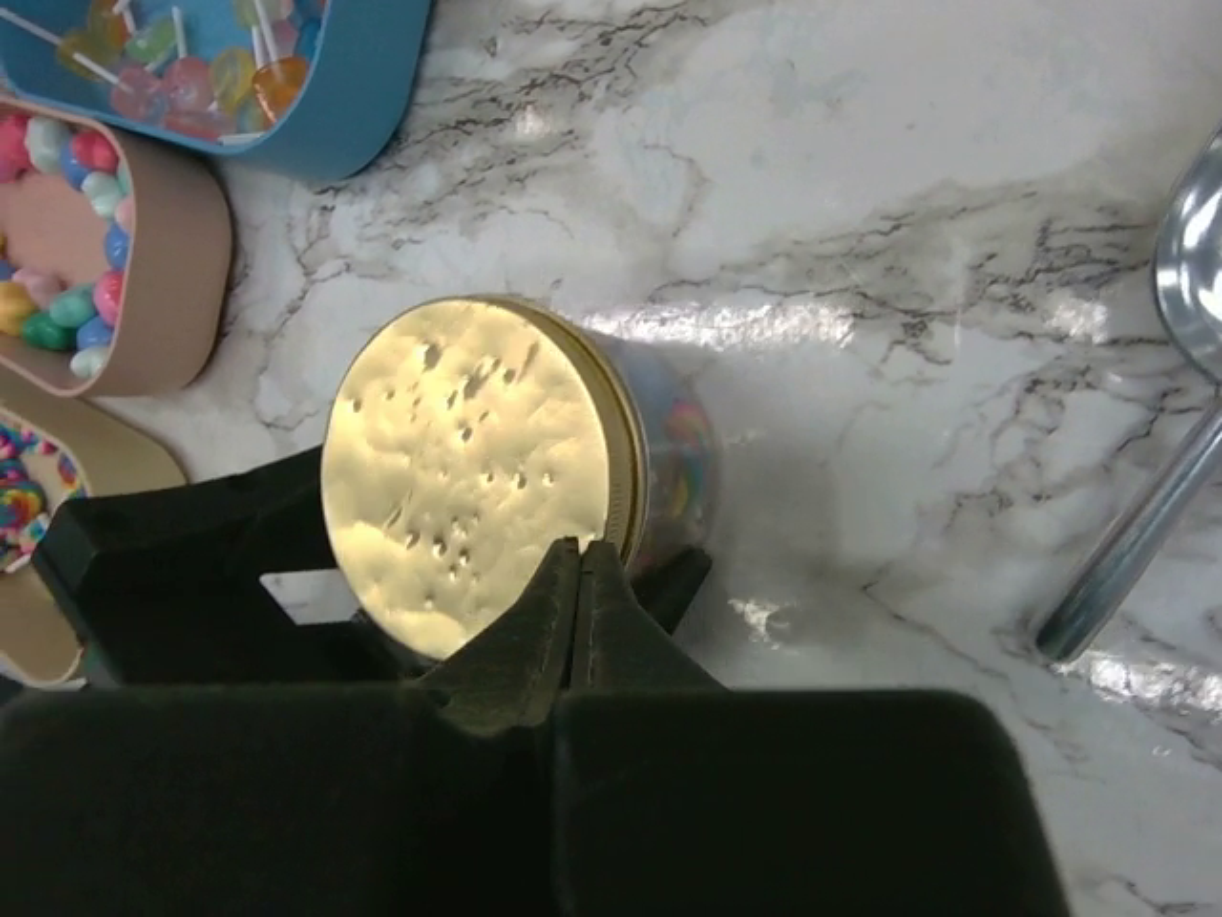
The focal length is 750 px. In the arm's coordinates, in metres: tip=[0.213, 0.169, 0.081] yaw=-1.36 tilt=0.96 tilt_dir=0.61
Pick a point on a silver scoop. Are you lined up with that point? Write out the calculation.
Silver scoop: at (1146, 497)
Going straight down, the gripper lands at: (671, 539)
Error right in the image ≈ 0.098 m
Error up in the image ≈ 0.012 m
Image right, in the arm's axes = (cos(yaw), sin(yaw)) = (cos(-1.36), sin(-1.36)) = (0.209, -0.978)
Image up, in the arm's axes = (-sin(yaw), cos(yaw)) = (0.978, 0.209)
Move = error right * image right + error up * image up = 0.098 * (0.209, -0.978) + 0.012 * (0.978, 0.209) = (0.032, -0.093) m
Target = tip + move = (0.213, 0.169) + (0.032, -0.093) = (0.245, 0.076) m
Distance to move = sqrt(0.032^2 + (-0.093)^2) = 0.098 m
Lined up (within 0.02 m)? 0.098 >= 0.02, so no
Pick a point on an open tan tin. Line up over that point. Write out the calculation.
Open tan tin: at (182, 287)
Going straight down, the gripper lands at: (671, 539)
Error right in the image ≈ -0.195 m
Error up in the image ≈ 0.085 m
Image right, in the arm's axes = (cos(yaw), sin(yaw)) = (cos(-1.36), sin(-1.36)) = (0.209, -0.978)
Image up, in the arm's axes = (-sin(yaw), cos(yaw)) = (0.978, 0.209)
Move = error right * image right + error up * image up = -0.195 * (0.209, -0.978) + 0.085 * (0.978, 0.209) = (0.042, 0.208) m
Target = tip + move = (0.213, 0.169) + (0.042, 0.208) = (0.255, 0.377) m
Distance to move = sqrt(0.042^2 + 0.208^2) = 0.212 m
Lined up already (within 0.02 m)? 0.212 >= 0.02, so no
